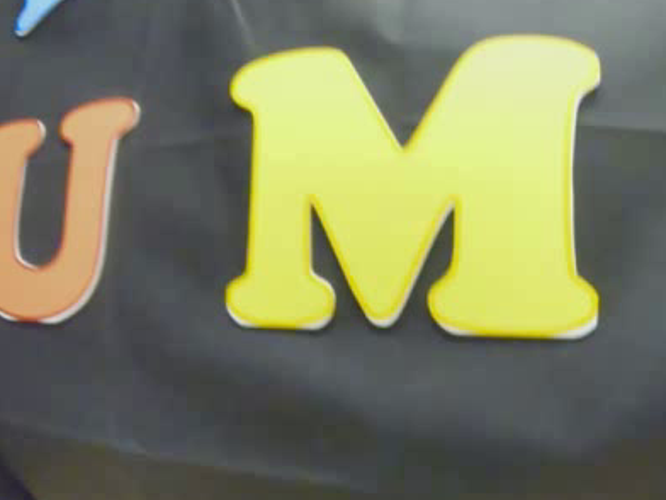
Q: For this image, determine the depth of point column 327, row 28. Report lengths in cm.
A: 52.9
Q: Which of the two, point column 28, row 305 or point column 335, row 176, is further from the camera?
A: point column 28, row 305
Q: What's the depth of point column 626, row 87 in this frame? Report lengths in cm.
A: 43.3
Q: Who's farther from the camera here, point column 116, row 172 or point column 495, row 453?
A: point column 116, row 172
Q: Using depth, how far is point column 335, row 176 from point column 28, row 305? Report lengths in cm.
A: 43.8
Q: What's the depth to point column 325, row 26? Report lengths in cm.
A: 53.0
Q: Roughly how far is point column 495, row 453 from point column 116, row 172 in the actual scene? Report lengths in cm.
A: 52.7
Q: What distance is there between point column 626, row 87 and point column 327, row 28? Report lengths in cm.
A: 30.2
